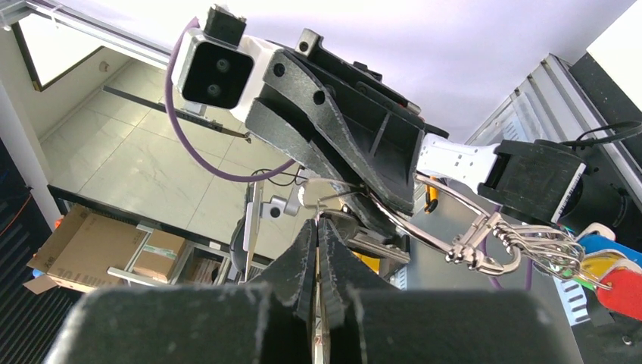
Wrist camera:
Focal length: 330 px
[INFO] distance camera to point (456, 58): 58 centimeters.
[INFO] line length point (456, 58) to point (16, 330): 345 centimeters.
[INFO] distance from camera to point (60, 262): 216 centimeters.
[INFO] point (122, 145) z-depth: 272 centimeters.
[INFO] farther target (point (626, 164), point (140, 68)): Point (140, 68).
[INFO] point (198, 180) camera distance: 274 centimeters.
